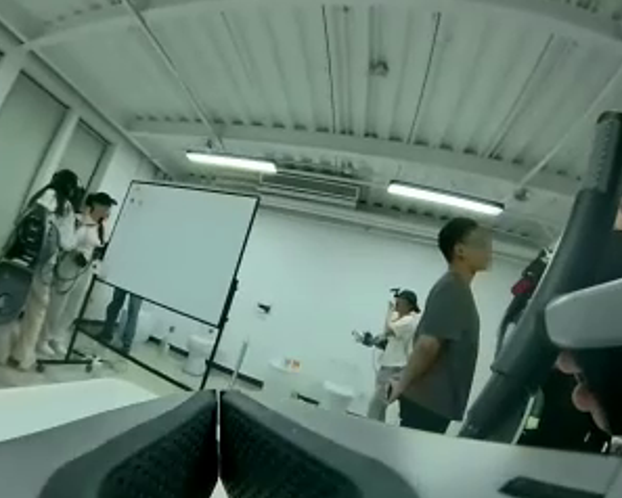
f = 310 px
[request] Estimate the distance between the camera and the point at [168, 168]. Measure in metres.
[reply] about 4.78 m
[request] Estimate the distance between the camera and the point at [78, 72]. Measure in metres.
[reply] about 2.84 m
[request] Estimate the distance between the camera and the point at [179, 44]. Measure in metres.
[reply] about 2.60 m
[request] Estimate the distance between the camera and the point at [218, 239]. Measure in metres.
[reply] about 2.66 m
